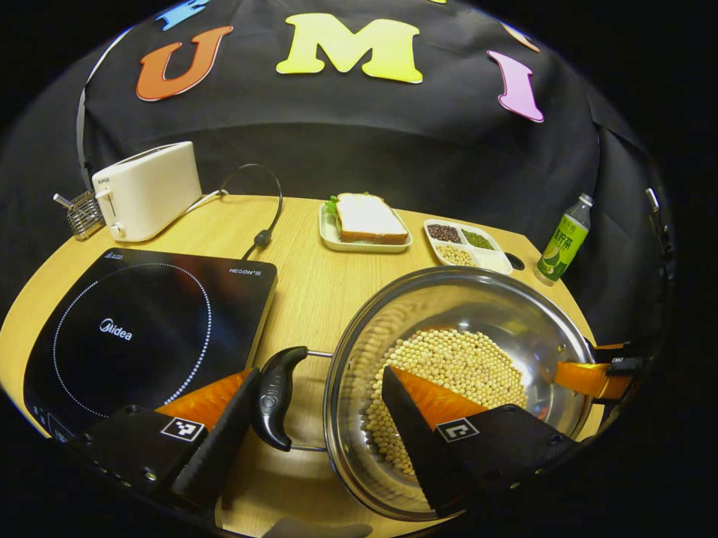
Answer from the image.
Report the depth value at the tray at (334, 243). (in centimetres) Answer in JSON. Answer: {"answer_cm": 35.1}
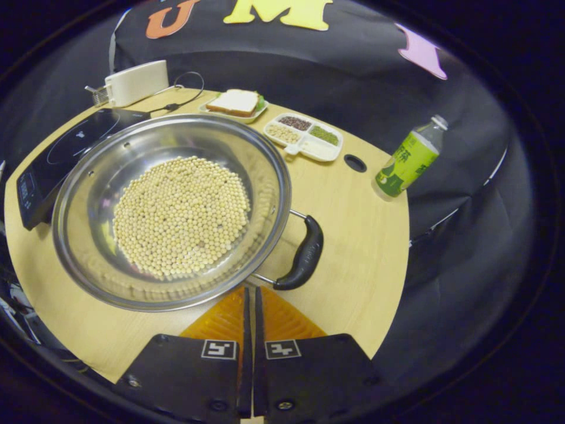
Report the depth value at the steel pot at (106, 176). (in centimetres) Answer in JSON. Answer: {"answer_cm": 16.4}
